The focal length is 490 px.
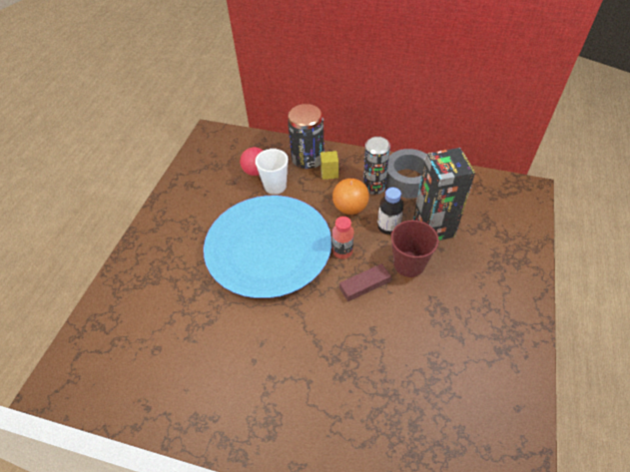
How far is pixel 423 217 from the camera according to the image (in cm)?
101.4

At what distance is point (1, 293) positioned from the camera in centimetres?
197.1

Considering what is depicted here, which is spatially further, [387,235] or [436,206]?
[387,235]

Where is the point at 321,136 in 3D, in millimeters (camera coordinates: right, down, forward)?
(16, -231, 1135)

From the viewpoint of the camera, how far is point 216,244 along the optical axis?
1041 millimetres

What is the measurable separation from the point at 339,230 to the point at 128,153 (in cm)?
182.4

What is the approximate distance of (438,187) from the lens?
905 millimetres

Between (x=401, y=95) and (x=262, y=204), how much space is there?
0.60 metres

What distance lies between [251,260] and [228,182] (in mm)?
245

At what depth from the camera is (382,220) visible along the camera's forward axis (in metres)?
1.03

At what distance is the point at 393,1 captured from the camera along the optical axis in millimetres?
1226

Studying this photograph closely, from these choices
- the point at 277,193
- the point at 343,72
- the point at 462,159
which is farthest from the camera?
the point at 343,72

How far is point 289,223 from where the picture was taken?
108.5cm

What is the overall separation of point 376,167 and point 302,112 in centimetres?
21.5

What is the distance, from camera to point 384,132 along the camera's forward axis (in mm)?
1554

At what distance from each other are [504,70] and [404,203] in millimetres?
494

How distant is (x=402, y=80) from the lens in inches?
54.77

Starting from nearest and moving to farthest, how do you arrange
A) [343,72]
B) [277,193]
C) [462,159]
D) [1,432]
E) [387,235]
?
1. [1,432]
2. [462,159]
3. [387,235]
4. [277,193]
5. [343,72]

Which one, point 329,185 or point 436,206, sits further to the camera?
point 329,185

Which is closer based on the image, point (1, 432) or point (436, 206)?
point (1, 432)

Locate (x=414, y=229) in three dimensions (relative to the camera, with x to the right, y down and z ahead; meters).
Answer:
(0.201, -0.014, 0.981)

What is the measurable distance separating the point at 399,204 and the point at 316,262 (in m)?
0.21

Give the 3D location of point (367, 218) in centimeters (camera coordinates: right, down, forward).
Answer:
(11.8, -4.0, 109.3)
